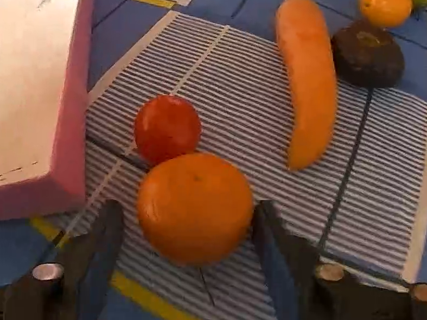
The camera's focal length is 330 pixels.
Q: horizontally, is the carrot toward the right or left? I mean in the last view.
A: Right.
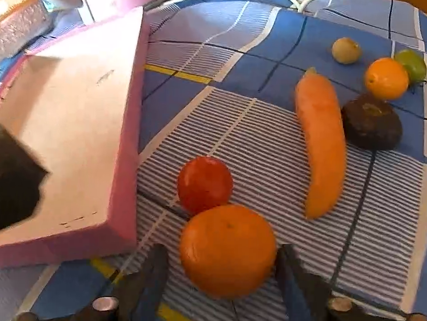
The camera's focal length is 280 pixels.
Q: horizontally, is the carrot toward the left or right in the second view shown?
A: Right.
